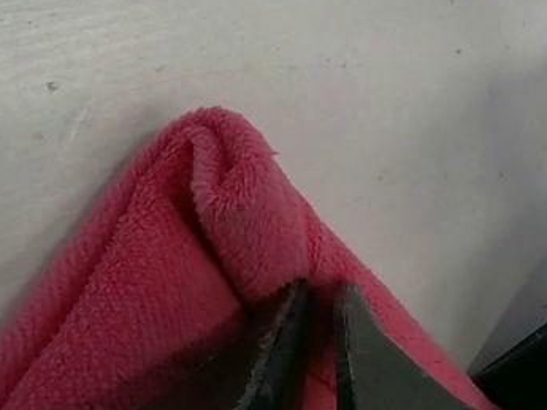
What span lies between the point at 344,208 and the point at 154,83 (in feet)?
0.206

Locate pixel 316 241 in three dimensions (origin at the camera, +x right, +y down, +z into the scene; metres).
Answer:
(0.011, 0.009, 0.150)

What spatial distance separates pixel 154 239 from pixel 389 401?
66mm

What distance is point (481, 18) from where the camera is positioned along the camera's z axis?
21.2 centimetres

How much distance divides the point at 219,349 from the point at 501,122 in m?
0.158

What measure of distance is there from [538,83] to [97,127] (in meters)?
0.175

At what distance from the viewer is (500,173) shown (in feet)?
0.712

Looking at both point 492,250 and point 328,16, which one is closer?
point 328,16

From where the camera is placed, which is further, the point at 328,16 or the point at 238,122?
the point at 328,16

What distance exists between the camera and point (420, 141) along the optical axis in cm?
19.2

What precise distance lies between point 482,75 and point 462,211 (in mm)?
50

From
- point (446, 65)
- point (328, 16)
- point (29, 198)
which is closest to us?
point (29, 198)

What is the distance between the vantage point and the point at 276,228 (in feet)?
0.447

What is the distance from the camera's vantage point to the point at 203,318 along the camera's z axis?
13.3cm

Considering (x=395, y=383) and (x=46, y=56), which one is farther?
(x=46, y=56)

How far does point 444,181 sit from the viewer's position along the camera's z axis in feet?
0.652

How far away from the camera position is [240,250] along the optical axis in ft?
0.440

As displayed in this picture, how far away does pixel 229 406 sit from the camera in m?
0.081

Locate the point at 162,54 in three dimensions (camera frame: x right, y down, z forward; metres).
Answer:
(-0.025, -0.034, 0.143)

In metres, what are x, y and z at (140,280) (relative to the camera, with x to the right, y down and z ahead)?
(-0.026, 0.015, 0.126)

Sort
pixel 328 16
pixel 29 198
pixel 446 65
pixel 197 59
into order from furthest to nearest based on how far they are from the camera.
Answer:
pixel 446 65 > pixel 328 16 > pixel 197 59 > pixel 29 198

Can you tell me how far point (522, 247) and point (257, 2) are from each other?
0.137 metres

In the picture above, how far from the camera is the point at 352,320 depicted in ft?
0.370
